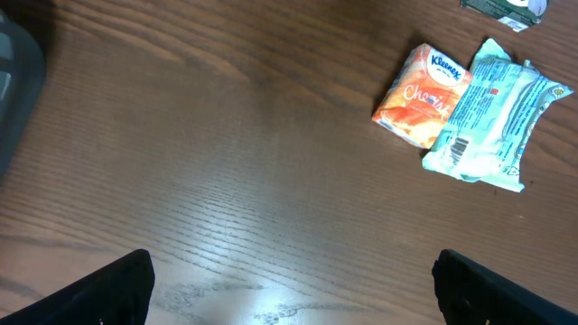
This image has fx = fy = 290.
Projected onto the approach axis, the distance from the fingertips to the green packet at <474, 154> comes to 156 mm.
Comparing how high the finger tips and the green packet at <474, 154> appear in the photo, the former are lower.
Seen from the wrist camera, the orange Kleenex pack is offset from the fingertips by 117 mm right.
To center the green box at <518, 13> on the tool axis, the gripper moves 195 mm right and 78 mm up.
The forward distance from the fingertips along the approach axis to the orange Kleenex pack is 174 mm.
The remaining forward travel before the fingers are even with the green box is 209 mm.
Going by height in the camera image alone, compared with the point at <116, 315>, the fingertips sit higher.
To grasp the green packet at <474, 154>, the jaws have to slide right.
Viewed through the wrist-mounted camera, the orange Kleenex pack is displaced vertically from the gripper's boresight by 26 mm up.
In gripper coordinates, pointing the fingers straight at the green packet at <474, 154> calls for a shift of 157 mm right and 30 mm down.
